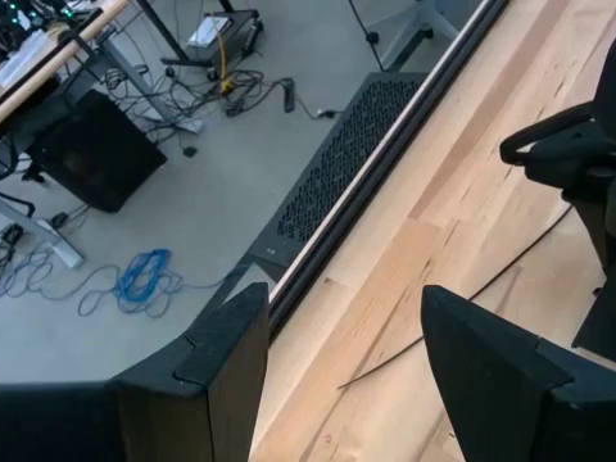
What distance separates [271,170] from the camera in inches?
77.87

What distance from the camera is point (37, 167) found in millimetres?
2184

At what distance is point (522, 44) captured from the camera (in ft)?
1.76

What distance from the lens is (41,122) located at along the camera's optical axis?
202.3 cm

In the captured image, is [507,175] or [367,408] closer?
[367,408]

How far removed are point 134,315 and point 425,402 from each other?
1.73 metres

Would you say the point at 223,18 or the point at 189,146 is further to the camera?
the point at 223,18

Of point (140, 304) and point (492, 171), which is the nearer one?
point (492, 171)

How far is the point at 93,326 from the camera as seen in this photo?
1.90 m

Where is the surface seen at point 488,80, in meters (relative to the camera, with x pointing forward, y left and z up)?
(0.524, -0.229, 0.191)

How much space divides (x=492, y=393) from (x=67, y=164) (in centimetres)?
241.1

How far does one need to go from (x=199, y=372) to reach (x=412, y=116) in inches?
20.38

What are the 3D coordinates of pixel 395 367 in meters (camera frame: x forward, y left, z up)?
(0.370, -0.079, -0.123)

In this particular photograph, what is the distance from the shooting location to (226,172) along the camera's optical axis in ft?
6.97

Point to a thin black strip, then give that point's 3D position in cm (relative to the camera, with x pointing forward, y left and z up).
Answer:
(522, 254), at (38.0, -19.8, -2.2)

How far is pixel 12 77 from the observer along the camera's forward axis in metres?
1.83

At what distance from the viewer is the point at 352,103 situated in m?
1.07

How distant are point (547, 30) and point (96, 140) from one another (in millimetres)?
2153
